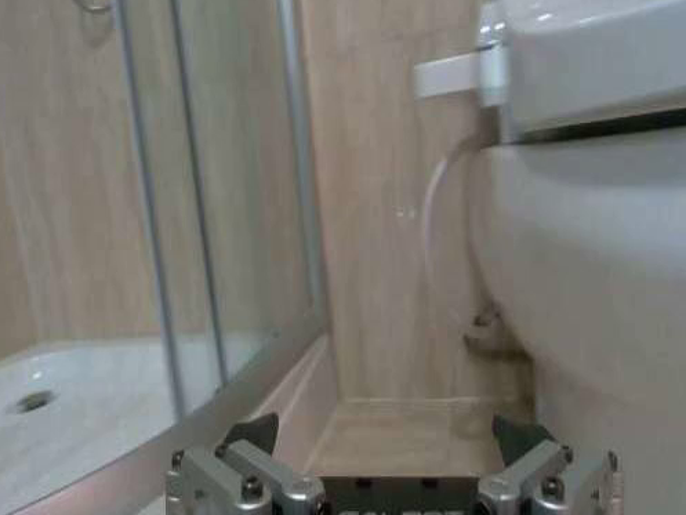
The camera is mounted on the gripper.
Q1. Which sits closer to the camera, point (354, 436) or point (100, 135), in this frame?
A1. Looks like point (354, 436).

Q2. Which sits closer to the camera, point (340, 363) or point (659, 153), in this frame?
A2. Looks like point (659, 153).

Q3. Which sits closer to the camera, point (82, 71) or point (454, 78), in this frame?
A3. Looks like point (454, 78).

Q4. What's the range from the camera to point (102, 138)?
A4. Approximately 113.3 cm.

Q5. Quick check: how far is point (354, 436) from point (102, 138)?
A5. I'd say 81.4 cm.

